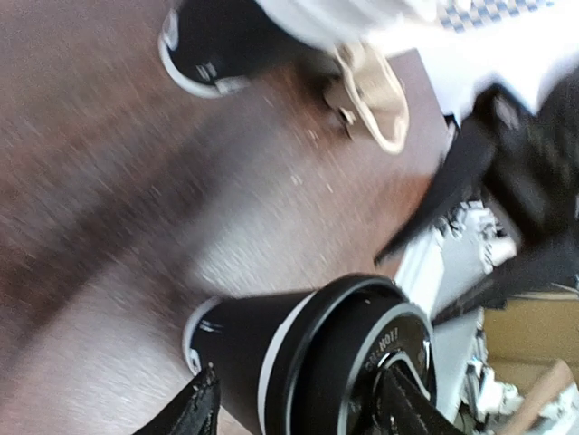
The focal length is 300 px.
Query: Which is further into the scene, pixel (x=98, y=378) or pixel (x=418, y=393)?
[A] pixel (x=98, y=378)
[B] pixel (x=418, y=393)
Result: [A] pixel (x=98, y=378)
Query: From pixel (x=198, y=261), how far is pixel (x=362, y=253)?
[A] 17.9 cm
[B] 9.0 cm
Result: [A] 17.9 cm
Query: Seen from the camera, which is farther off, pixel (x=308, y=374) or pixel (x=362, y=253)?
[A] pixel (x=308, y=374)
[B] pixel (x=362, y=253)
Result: [B] pixel (x=362, y=253)
